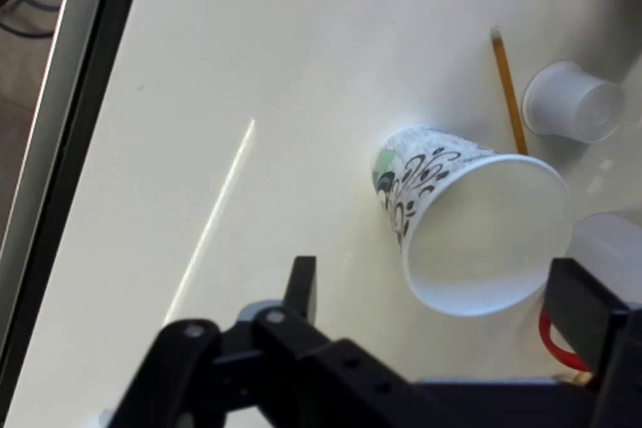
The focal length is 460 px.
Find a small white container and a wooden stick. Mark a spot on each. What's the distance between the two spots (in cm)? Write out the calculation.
Small white container: at (572, 103), depth: about 27.2 cm
Wooden stick: at (502, 62), depth: about 29.8 cm
Difference across the image: about 4.6 cm
Depth difference = 29.8 - 27.2 = 2.6 cm
Straight-line distance = sqrt(difference across the image^2 + depth difference^2) = sqrt(4.6^2 + 2.6^2) = 5.3 cm
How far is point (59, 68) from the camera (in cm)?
29.6
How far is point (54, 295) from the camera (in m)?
0.31
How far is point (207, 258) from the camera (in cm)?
32.4
